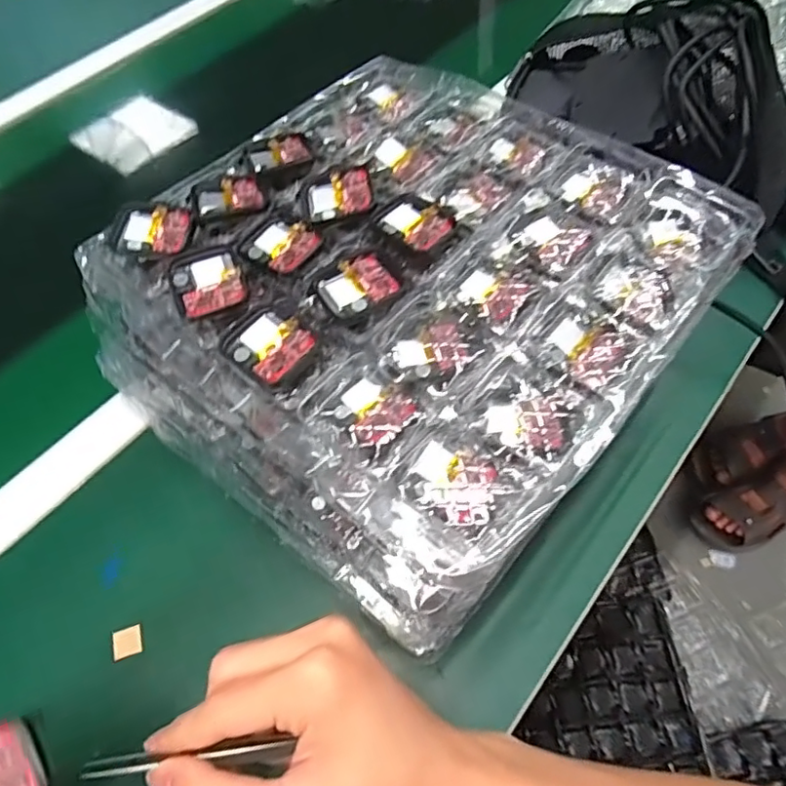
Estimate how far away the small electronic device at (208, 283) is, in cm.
30.1
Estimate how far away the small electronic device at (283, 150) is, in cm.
36.6
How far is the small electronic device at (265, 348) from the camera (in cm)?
27.8
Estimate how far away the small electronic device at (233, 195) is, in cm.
33.7
